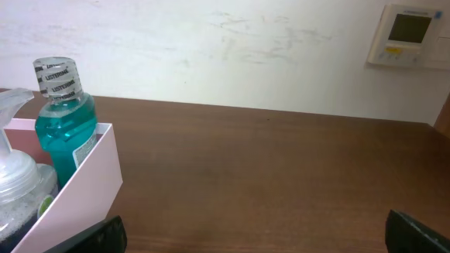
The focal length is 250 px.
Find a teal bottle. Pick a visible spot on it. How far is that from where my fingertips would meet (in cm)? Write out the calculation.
Where the fingertips would meet: at (245, 229), depth ≈ 9.5 cm
Teal bottle: at (66, 121), depth ≈ 23.2 cm
Ahead = object depth − fingertip depth = 23.2 − 9.5 = 13.7 cm
Right of the fingertips ≈ -16.7 cm
Down from the fingertips ≈ -4.9 cm
Straight-line distance = √(ahead² + right² + down²) = √(13.7² + (-16.7)² + (-4.9)²) = 22.1 cm
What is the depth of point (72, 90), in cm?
23.6
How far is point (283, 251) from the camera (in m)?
0.284
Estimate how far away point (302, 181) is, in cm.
40.1
